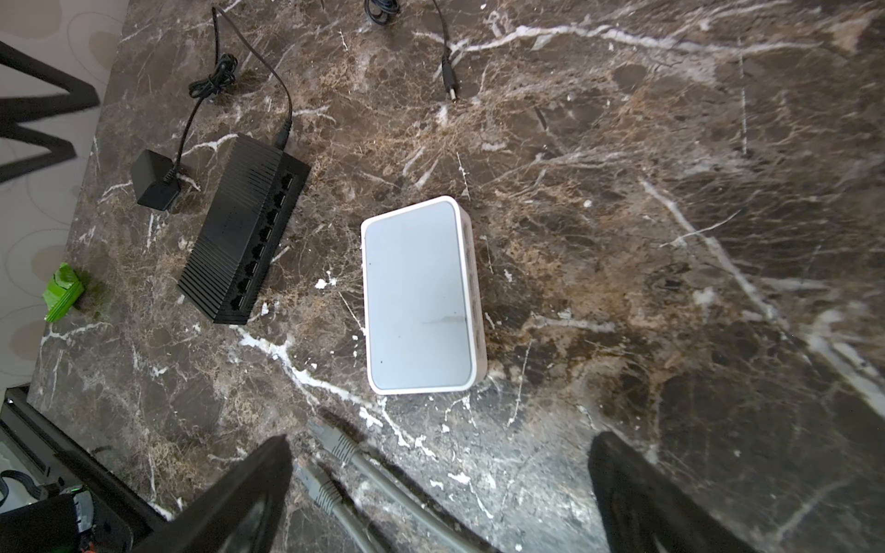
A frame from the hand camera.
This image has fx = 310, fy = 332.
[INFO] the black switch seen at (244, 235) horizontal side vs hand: Left
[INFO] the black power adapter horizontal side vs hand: Left
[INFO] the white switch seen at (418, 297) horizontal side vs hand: Left
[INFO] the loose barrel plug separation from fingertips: 21 centimetres
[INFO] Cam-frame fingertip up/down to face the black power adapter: Up
